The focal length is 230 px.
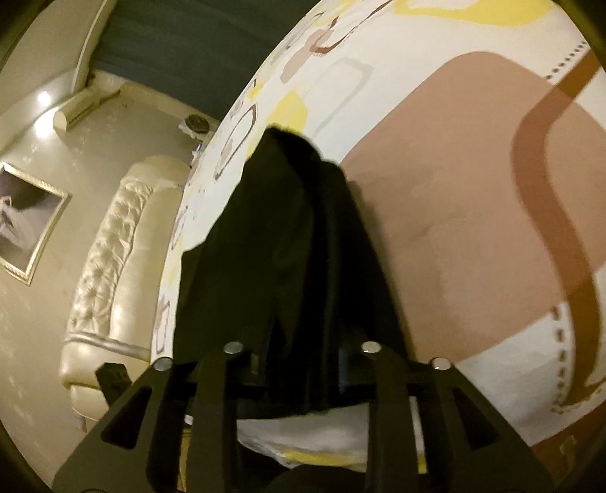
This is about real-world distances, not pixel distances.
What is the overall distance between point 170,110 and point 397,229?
3.558 m

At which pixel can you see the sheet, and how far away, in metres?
(473,234), 0.090 metres

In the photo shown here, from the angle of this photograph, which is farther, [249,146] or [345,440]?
[249,146]

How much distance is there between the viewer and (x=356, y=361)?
71 mm

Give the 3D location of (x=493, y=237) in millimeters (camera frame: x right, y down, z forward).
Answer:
(88, -4, 82)

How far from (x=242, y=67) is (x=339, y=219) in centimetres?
302.1

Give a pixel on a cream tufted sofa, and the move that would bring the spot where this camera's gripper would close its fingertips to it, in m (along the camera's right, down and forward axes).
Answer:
(113,273), offset (-1.157, 0.135, 0.939)

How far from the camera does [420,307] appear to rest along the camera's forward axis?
0.338ft

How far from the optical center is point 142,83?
2.009m

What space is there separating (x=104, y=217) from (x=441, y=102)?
1.969m

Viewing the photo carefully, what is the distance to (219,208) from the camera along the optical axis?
50.6cm

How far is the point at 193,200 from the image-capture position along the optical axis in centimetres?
102.3

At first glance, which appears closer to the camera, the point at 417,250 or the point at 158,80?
the point at 417,250

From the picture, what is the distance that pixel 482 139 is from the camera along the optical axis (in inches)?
3.64

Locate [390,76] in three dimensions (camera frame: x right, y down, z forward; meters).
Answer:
(0.084, -0.160, 0.168)

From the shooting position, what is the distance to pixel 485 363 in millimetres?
67

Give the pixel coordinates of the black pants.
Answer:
[295,242]

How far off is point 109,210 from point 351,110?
6.156 ft

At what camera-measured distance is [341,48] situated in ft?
0.917

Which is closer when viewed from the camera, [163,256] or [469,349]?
[469,349]
